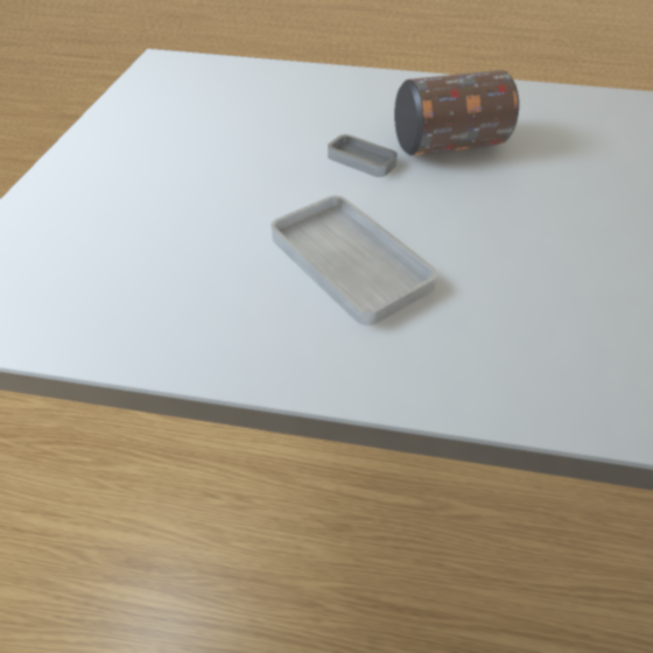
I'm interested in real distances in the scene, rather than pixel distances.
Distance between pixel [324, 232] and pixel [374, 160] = 13 centimeters
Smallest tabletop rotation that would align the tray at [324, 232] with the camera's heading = 38°
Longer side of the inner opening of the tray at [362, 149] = 6 centimeters
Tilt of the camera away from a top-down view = 42°
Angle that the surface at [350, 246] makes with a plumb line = 90°
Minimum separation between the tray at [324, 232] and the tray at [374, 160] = 7 centimeters
